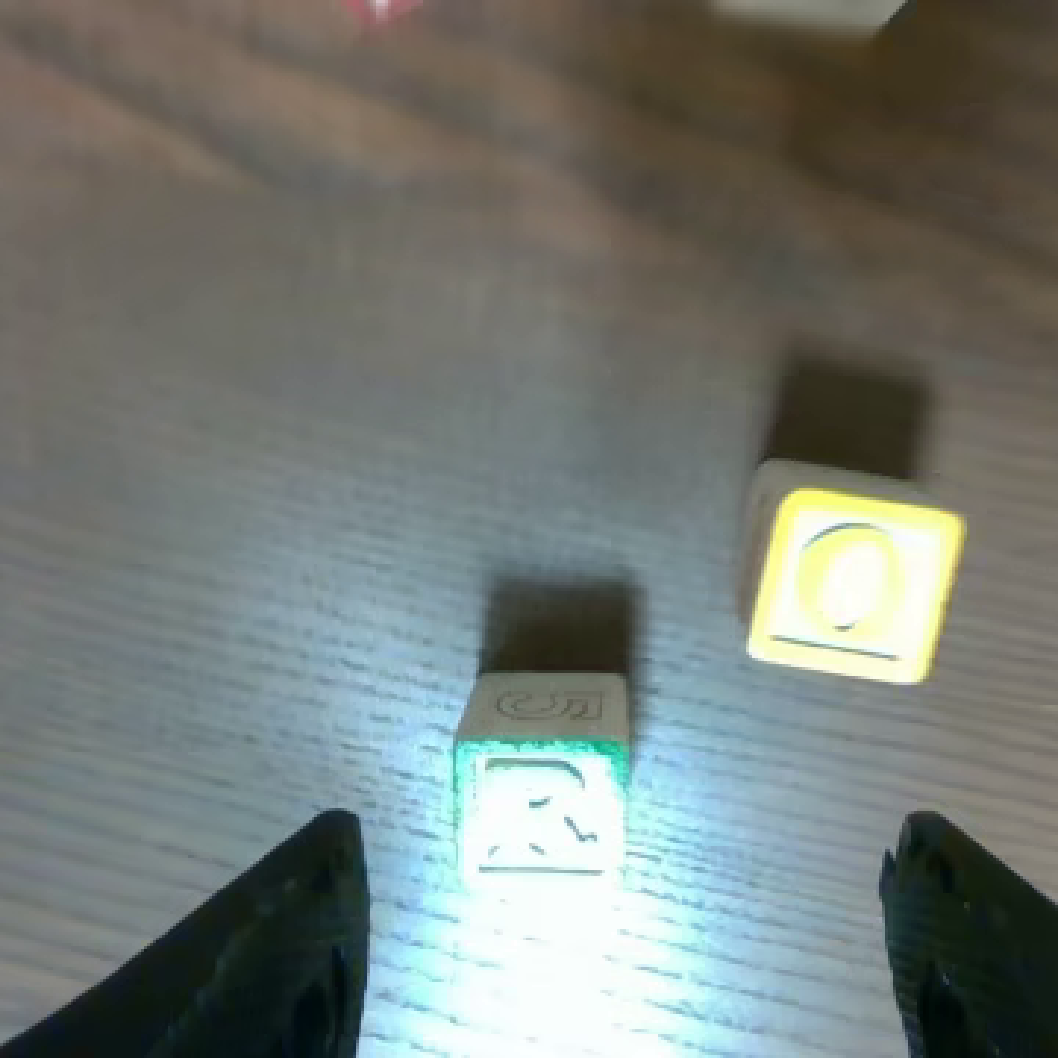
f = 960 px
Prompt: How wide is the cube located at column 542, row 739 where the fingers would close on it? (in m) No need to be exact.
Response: 0.03 metres

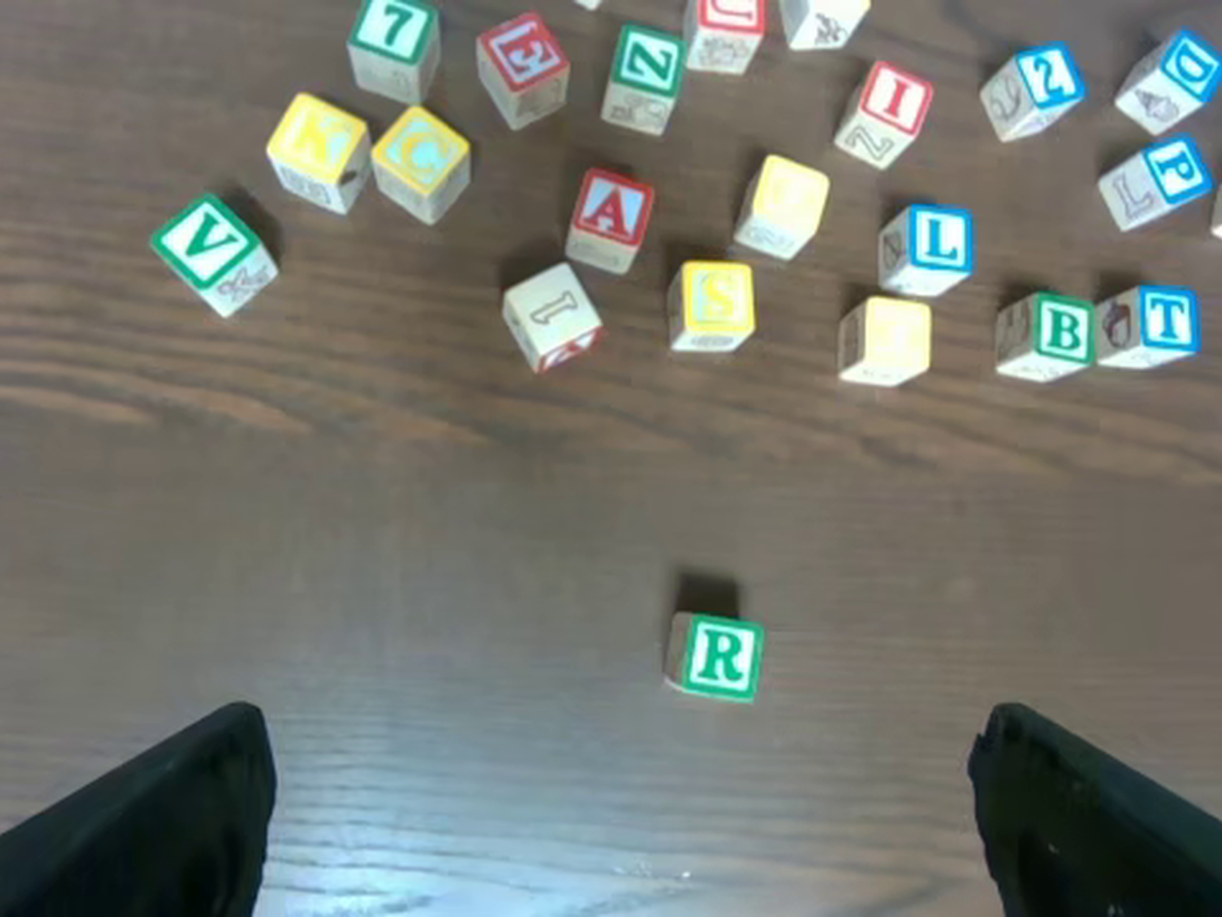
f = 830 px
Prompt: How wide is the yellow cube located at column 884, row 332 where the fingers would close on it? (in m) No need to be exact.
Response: 0.04 metres

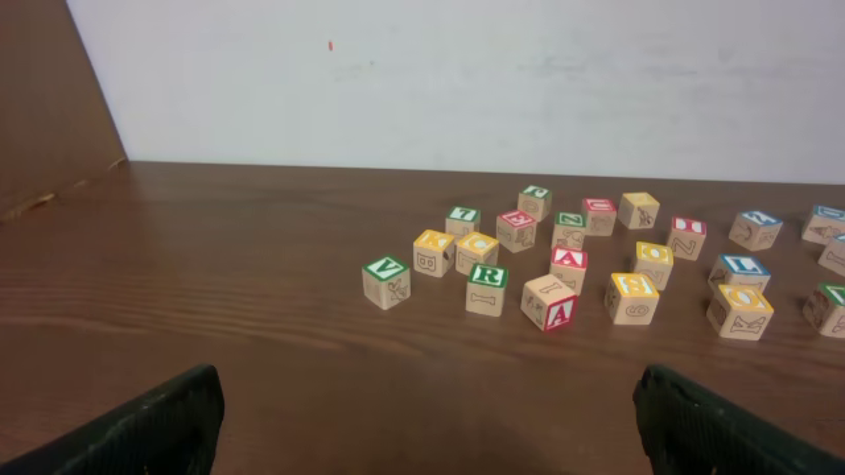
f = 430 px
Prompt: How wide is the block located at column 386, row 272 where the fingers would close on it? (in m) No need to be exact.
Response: 0.04 metres

